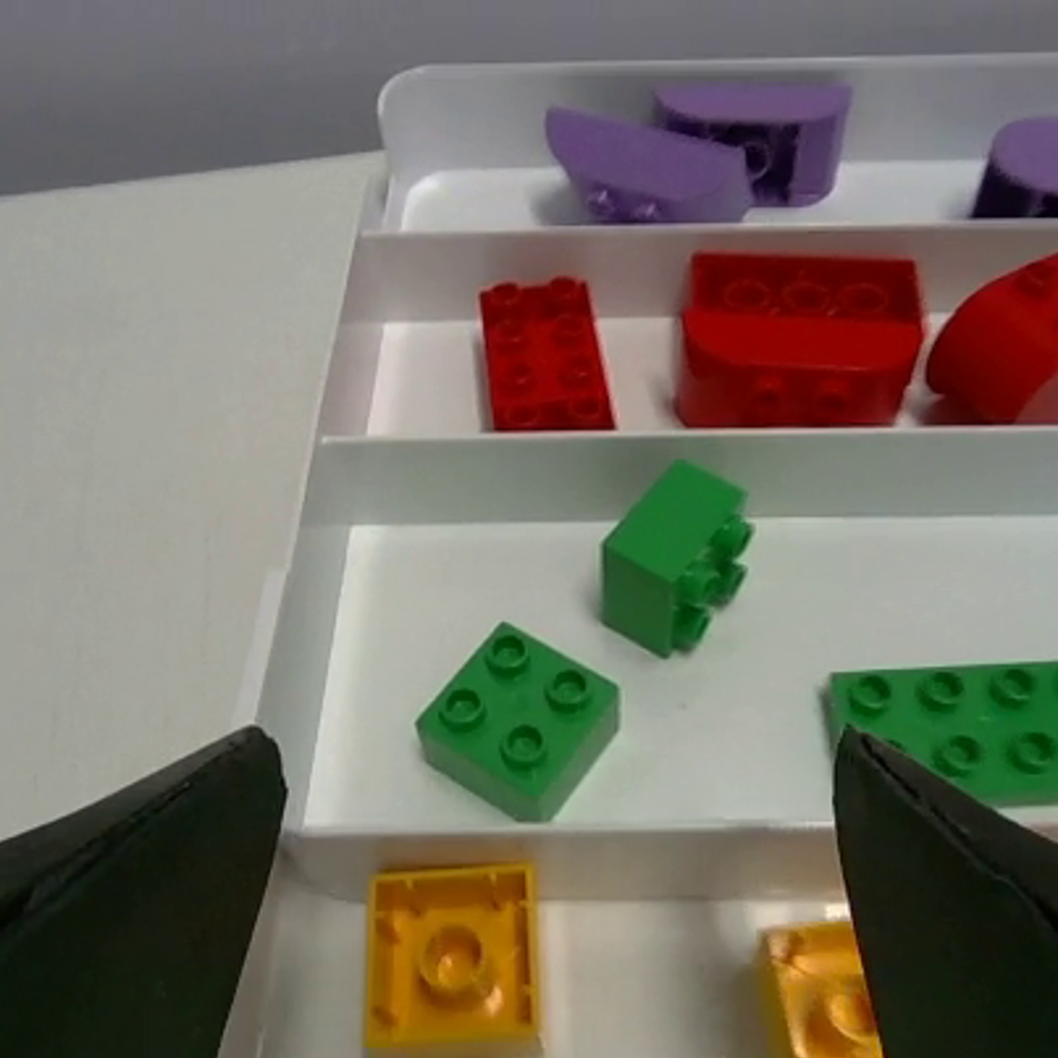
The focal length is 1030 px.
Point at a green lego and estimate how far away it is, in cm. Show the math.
Location: (521, 725)
Opposite edges: (469, 789), (566, 659)
Apparent size = √((566 − 469)² + (789 − 659)²) = 162 px
Real size ≈ 3.5 cm
Distance = focal length × real size / apparent size = 1030 × 3.5 / 162 = 22.3 cm
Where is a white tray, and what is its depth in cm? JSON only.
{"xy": [473, 166], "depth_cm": 35.6}
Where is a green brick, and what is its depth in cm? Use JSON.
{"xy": [1027, 733], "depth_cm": 21.9}
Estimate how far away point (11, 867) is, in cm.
9.3
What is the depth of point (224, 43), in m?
0.367
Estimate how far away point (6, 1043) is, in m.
0.081
